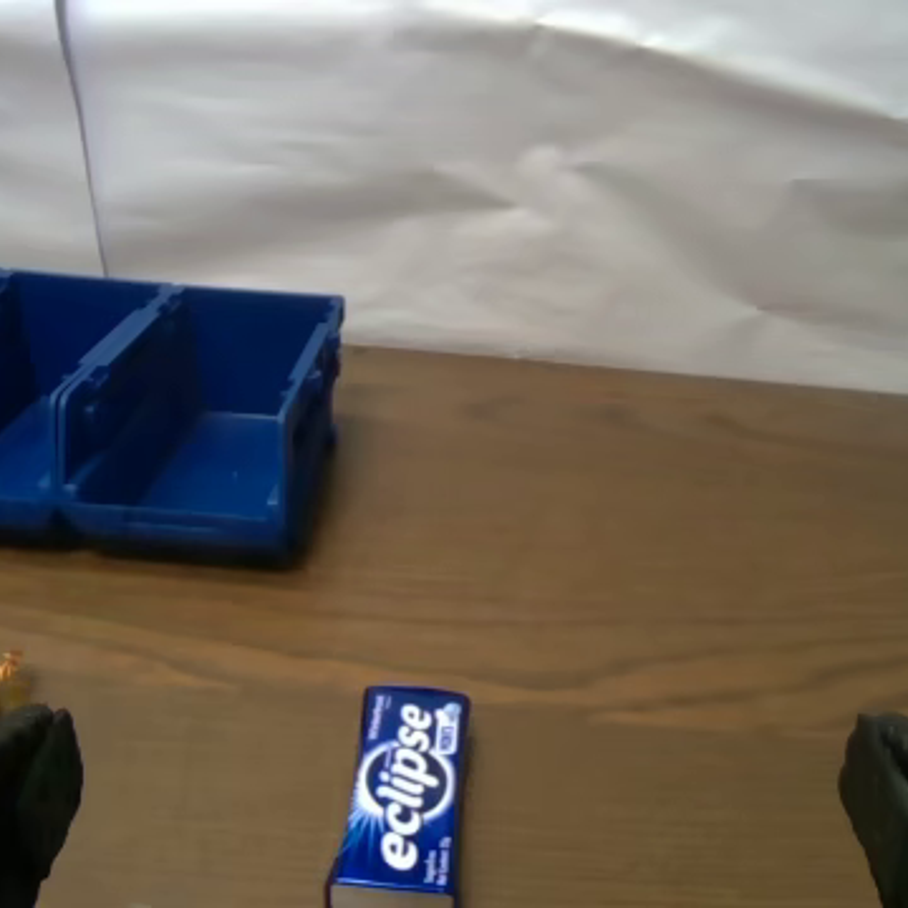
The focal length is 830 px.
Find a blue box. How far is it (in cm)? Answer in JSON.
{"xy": [399, 848], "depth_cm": 24.5}
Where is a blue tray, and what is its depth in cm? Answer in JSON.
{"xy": [175, 457], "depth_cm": 45.3}
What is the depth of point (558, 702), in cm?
32.9
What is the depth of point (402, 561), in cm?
40.1
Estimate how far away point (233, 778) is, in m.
0.29
